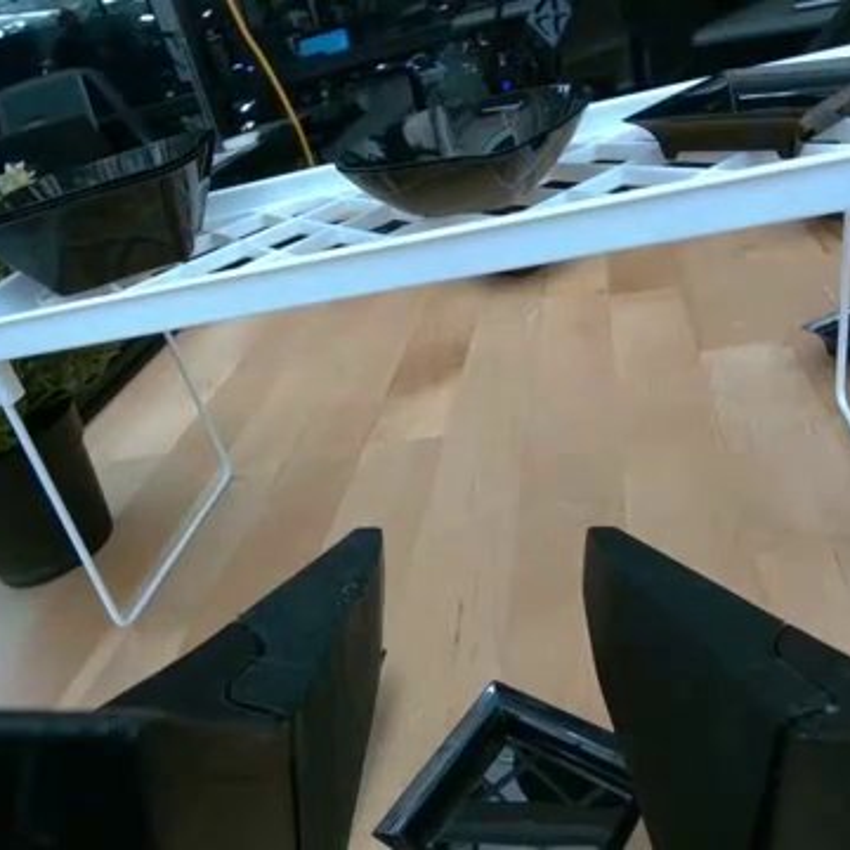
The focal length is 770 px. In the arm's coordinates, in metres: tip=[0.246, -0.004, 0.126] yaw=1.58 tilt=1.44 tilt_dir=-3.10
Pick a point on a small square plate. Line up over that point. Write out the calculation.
Small square plate: at (513, 768)
Spot straight below the gripper: below the image
Gap right in the image ≈ -0.009 m
Gap up in the image ≈ 0.070 m
Image right, in the arm's axes = (cos(yaw), sin(yaw)) = (cos(1.58), sin(1.58)) = (-0.009, 1.000)
Image up, in the arm's axes = (-sin(yaw), cos(yaw)) = (-1.000, -0.009)
Move = gap right · image right + gap up · image up = -0.009 · (-0.009, 1.000) + 0.070 · (-1.000, -0.009) = (-0.070, -0.010) m
Goal = tip + move = (0.246, -0.004) + (-0.070, -0.010) = (0.176, -0.014) m
Distance to move = √((-0.070)² + (-0.010)²) = 0.071 m
Lined up before the move (within 0.02 m)? 0.071 ≥ 0.02, so no
